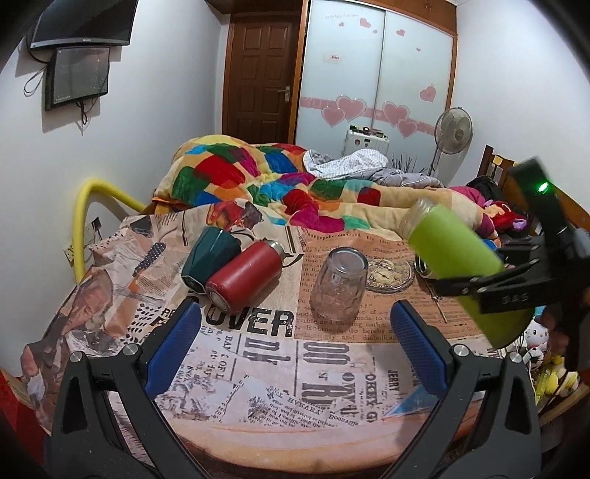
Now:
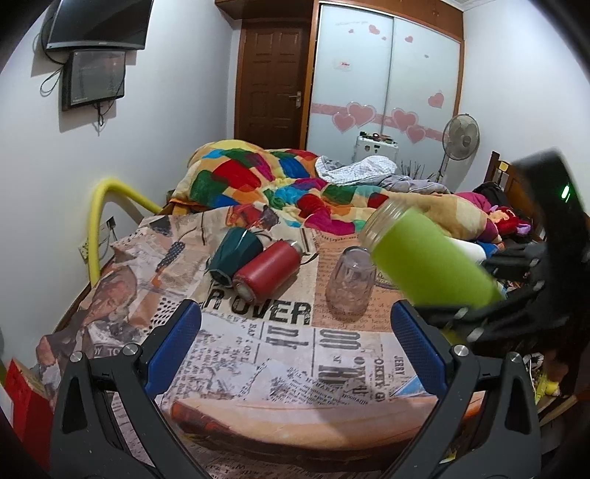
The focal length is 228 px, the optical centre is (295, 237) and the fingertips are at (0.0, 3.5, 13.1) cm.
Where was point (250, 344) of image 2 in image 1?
[225, 359]
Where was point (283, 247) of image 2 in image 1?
[263, 248]
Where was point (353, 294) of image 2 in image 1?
[341, 301]
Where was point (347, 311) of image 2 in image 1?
[334, 320]
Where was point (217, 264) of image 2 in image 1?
[189, 269]
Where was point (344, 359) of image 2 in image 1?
[331, 375]
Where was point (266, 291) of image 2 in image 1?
[243, 299]
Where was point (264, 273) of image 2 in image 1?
[241, 278]
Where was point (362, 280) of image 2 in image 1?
[351, 285]
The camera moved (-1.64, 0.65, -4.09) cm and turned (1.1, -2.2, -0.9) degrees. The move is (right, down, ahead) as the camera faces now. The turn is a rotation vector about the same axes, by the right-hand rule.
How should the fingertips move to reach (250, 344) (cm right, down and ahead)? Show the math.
In image 1: (225, 359)
Lens distortion: too large to triangulate
Depth ≈ 27.9 cm
Right of the camera ≈ -6.1 cm
Down from the camera ≈ 14.5 cm
From the fingertips = (right, down, depth) - fingertips = (-6.1, 14.5, 27.9) - (0.0, 3.5, 13.1) = (-6.1, 11.0, 14.8) cm
Between the fingers? no
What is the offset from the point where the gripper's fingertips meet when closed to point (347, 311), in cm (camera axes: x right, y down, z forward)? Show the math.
In image 1: (334, 320)
Lens distortion: small
Without the rotation = (334, 320) rotated by (-1.1, 2.2, 0.9) degrees = (342, 326)
Shift in y = 326 - 311 = 15 px
Pixels from centre = 326 - 237 = 89 px
Depth = (focal length × move down - pixels from centre × move ahead) / shift = (228 × 0.65 - 89 × (-4.09)) / 15 = (148.2 - (-364.01)) / 15 = 512.21 / 15 = 34.1 cm
Right of the camera ≈ 8.2 cm
Down from the camera ≈ 11.8 cm
From the fingertips = (right, down, depth) - fingertips = (8.2, 11.8, 34.1) - (0.0, 3.5, 13.1) = (8.2, 8.3, 21.0) cm
Between the fingers? no
